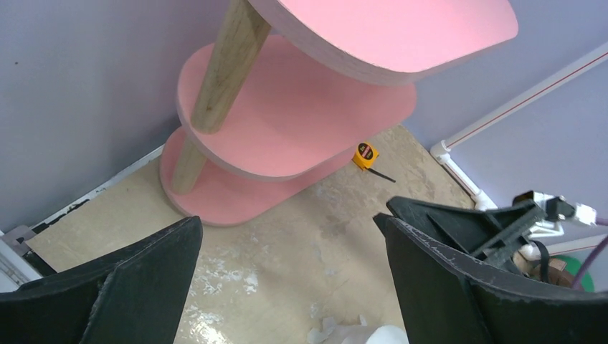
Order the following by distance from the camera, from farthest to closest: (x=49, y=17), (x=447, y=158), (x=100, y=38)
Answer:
(x=447, y=158) > (x=100, y=38) > (x=49, y=17)

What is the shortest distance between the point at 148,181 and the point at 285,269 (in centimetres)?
24.3

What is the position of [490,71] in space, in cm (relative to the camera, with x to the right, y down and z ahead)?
(38.1, -21.3, 64.2)

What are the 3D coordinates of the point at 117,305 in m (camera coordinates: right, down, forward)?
(-0.051, 0.035, 0.082)

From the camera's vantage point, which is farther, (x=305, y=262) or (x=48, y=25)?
(x=305, y=262)

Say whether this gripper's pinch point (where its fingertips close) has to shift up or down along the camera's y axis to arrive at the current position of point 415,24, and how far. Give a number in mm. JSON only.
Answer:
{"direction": "up", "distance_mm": 137}

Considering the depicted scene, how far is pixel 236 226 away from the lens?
480 mm

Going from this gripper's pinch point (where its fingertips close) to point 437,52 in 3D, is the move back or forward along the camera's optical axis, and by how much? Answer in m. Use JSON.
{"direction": "forward", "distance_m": 0.082}

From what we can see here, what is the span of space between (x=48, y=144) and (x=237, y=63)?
234 mm

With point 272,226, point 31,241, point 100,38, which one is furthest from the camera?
point 272,226

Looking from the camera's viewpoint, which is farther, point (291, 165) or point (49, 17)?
point (291, 165)

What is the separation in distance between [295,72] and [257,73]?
0.181 feet

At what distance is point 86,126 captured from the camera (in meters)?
0.332

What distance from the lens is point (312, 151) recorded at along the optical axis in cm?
35.5

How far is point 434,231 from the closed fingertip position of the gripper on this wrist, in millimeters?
177

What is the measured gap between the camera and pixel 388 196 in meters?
0.670

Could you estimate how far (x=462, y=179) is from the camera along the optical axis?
0.804 metres

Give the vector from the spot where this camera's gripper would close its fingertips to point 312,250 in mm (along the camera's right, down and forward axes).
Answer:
(15, 107, 378)

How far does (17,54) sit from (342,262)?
0.487 metres

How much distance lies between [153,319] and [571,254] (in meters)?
0.990

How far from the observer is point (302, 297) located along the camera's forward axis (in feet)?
1.591

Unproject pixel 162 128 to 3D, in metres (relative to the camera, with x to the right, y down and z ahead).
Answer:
(-0.220, -0.068, 0.466)

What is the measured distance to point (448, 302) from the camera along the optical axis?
0.273 feet

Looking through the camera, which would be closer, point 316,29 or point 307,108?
point 316,29

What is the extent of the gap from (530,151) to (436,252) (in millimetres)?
750

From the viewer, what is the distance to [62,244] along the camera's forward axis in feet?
1.196

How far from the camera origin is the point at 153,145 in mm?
474
